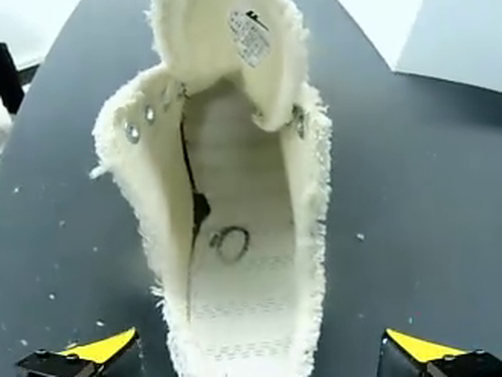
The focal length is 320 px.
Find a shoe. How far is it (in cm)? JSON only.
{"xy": [234, 200], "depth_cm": 20.5}
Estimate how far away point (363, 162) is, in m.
0.245
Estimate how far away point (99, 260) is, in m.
0.187
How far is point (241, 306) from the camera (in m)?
0.173
